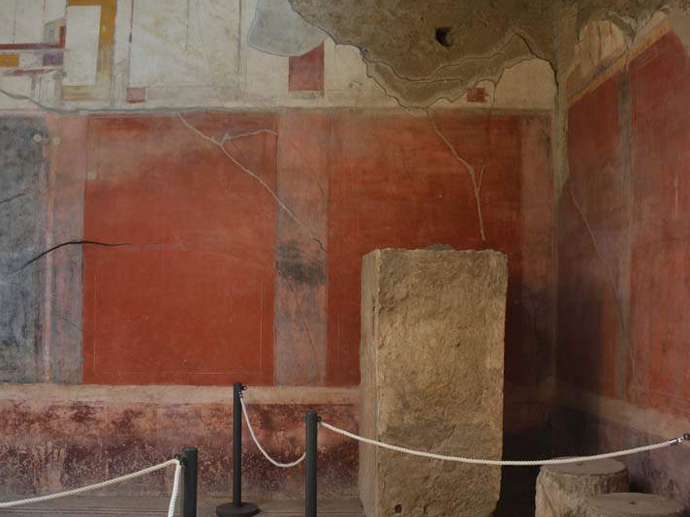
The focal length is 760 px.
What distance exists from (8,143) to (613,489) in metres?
4.37

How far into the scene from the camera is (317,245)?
5135mm

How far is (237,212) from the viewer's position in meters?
5.17

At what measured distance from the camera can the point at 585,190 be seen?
460 centimetres

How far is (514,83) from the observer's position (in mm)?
5179

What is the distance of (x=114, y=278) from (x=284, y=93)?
1698mm

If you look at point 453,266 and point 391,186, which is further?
point 391,186

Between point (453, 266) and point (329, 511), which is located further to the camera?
point (329, 511)

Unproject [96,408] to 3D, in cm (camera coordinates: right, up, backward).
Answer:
(-164, -99, -509)

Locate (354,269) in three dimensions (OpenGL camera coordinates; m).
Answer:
(0.06, -0.07, -5.12)

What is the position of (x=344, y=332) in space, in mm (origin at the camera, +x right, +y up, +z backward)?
(-2, -495, -5098)

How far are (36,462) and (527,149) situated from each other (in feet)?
12.7

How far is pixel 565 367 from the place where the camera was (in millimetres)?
4848

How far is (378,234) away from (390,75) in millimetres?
1103

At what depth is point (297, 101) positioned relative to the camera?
5205 millimetres

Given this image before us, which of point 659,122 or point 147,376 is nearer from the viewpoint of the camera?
point 659,122

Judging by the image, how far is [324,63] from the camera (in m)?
5.21

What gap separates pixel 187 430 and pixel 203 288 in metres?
0.93

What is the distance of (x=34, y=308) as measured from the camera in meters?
5.18

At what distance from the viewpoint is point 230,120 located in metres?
5.21

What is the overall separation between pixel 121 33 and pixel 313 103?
1429 mm
